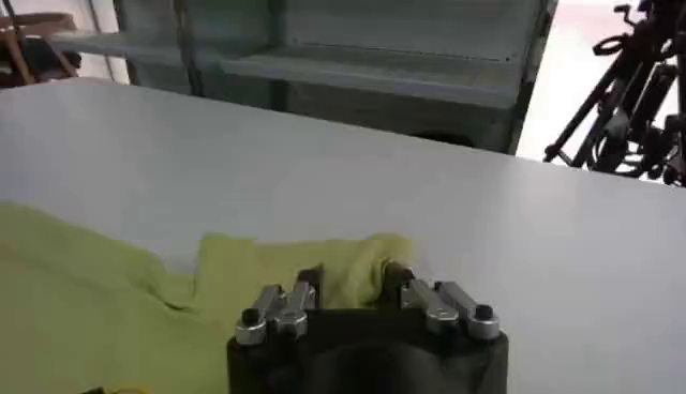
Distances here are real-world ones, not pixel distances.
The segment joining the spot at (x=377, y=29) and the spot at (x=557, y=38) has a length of 0.58 m.
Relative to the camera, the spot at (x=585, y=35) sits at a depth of 1.11 m.
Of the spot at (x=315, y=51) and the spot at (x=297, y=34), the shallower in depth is the spot at (x=315, y=51).
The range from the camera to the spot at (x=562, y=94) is 1.21 m.
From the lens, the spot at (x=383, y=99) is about 1.31 m away.
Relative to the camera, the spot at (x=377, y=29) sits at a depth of 1.21 m.
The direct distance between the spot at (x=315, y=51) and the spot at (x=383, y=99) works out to 0.32 m.
